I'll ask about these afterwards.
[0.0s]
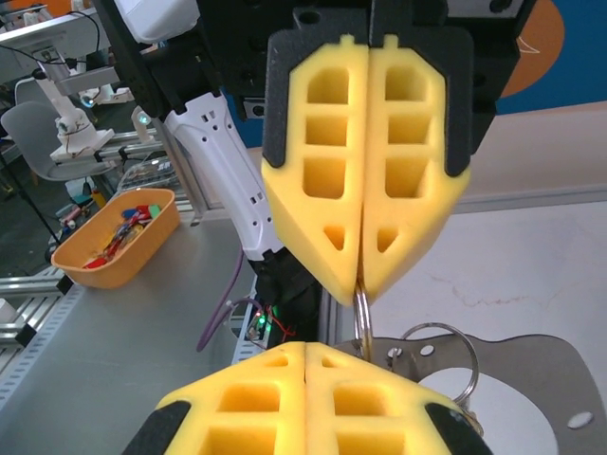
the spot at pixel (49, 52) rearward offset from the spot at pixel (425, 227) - 0.63 metres
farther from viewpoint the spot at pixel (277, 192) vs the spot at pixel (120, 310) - the spot at pixel (120, 310)
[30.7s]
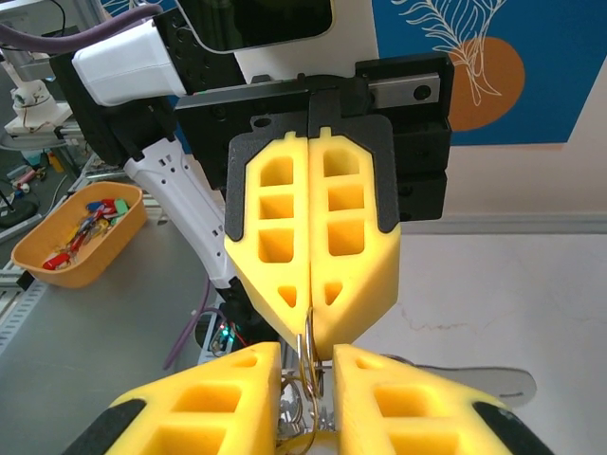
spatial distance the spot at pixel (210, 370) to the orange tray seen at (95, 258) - 0.70 metres
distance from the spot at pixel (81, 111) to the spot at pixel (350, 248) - 0.38 metres
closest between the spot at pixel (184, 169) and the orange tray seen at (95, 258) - the spot at pixel (184, 169)
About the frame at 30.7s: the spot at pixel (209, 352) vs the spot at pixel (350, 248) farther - the spot at pixel (209, 352)
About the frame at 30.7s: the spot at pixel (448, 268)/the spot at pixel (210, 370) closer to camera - the spot at pixel (210, 370)
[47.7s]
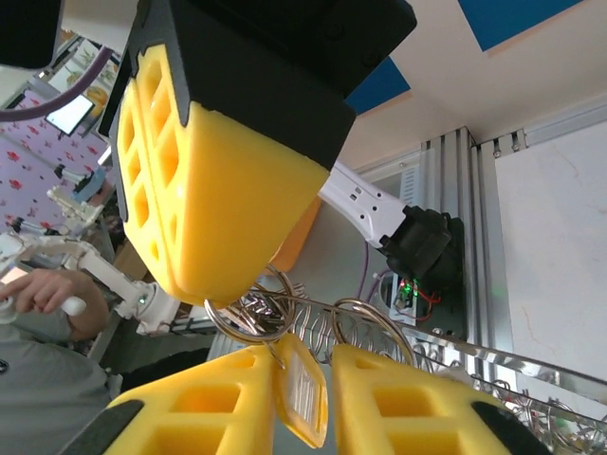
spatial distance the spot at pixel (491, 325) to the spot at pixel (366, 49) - 0.46 metres
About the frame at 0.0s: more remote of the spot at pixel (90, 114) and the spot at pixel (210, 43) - the spot at pixel (90, 114)
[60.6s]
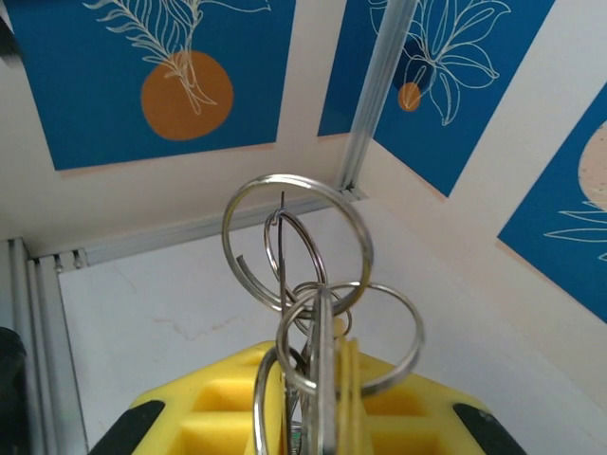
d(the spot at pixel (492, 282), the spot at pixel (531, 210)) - 0.16 metres
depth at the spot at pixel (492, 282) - 0.72 metres
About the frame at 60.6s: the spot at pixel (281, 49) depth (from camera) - 0.68 metres
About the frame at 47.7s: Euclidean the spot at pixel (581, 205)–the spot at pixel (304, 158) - 0.54 metres
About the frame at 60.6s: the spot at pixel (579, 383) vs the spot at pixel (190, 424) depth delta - 0.57 metres
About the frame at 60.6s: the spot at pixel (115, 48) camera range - 0.53 metres
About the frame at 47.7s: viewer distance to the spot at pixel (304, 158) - 0.08 metres
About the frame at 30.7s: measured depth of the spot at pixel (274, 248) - 0.11 metres
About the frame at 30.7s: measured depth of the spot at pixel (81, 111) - 0.38 metres
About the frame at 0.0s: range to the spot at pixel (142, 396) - 0.50 metres
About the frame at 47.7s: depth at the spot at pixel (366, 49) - 0.11 metres
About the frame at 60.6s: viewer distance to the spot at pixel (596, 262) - 0.57 metres
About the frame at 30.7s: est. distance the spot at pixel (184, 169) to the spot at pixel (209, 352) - 0.29 metres
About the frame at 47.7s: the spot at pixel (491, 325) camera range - 0.47 metres
